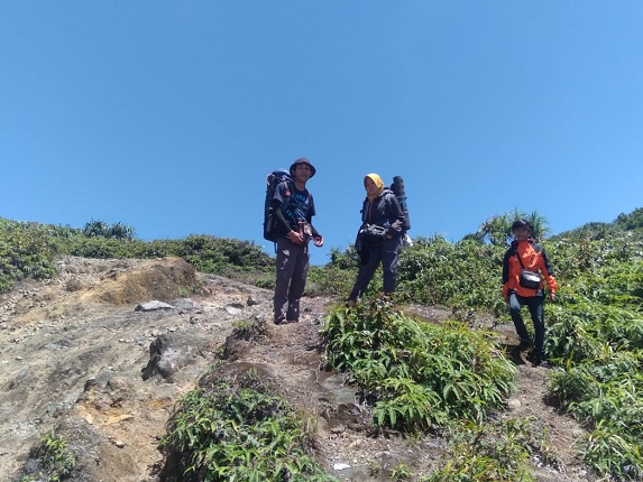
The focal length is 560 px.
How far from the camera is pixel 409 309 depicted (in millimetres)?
8078

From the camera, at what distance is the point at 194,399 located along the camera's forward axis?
179 inches

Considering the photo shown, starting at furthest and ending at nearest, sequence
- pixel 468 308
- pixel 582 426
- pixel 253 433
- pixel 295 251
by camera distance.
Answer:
pixel 468 308 → pixel 295 251 → pixel 582 426 → pixel 253 433

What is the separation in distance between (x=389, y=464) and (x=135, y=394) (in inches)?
108

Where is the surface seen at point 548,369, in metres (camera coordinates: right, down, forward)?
(2.37, 1.34, 5.91)

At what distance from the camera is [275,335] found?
6.11m

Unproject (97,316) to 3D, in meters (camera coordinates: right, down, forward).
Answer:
(-3.61, 1.22, 9.04)

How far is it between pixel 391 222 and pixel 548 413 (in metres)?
2.66

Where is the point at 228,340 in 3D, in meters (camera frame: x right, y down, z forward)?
(-1.00, 1.07, 6.05)

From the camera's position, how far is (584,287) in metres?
8.46

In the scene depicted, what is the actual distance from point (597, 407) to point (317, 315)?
12.4 feet

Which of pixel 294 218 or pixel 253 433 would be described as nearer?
pixel 253 433

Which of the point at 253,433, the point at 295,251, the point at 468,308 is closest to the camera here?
the point at 253,433

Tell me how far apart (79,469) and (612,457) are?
400 cm

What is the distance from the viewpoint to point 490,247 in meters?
12.3

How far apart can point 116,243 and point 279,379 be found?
12.7m

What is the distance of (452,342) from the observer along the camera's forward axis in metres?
5.32

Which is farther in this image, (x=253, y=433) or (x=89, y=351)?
(x=89, y=351)

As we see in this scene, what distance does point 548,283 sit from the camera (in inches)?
243

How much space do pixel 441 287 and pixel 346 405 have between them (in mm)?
5351

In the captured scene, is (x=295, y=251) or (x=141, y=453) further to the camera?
(x=295, y=251)

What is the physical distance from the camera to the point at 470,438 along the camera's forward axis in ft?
14.0

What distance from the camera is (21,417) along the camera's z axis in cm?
582
